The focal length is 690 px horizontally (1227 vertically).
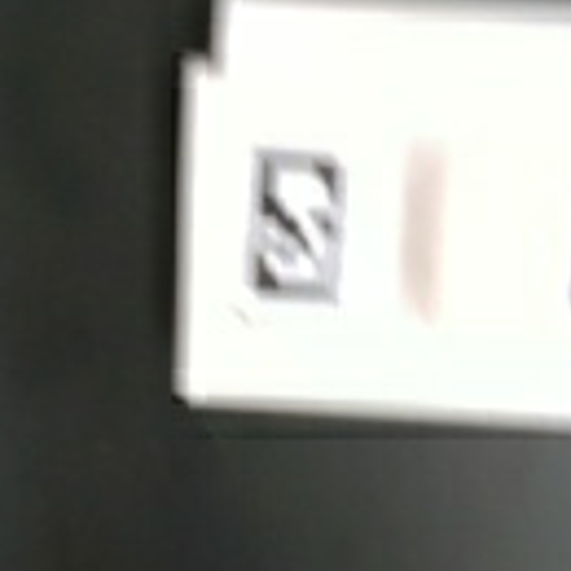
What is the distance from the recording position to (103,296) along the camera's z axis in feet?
0.551

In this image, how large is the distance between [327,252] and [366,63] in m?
0.025

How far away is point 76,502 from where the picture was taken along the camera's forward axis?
17.6 centimetres

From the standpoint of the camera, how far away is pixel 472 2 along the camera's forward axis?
0.539 feet

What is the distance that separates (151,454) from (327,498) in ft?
0.153

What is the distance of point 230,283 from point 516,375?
0.225ft

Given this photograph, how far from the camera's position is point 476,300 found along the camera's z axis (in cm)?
16.3

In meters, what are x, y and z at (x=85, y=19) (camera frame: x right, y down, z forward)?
(-0.045, -0.034, 0.158)

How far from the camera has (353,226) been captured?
0.158 m

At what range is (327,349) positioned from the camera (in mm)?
162

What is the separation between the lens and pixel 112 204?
0.165 m

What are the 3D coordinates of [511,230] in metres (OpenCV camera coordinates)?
(0.051, -0.007, 0.161)

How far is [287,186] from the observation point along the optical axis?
0.156 m

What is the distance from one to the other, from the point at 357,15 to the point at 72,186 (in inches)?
2.74

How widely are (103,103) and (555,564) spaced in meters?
0.136

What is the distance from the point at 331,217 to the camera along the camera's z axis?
0.517 feet

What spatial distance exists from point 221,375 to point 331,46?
0.159ft

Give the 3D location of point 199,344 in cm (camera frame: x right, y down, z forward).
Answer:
(-2.0, 0.8, 16.0)
